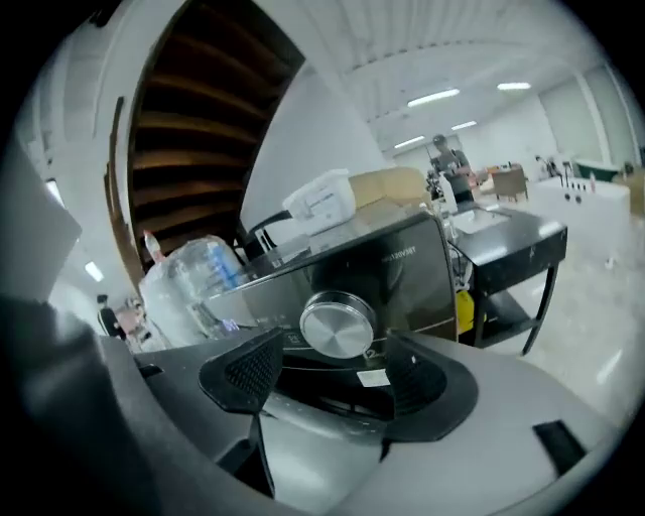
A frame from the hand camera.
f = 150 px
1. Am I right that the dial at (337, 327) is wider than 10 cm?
No
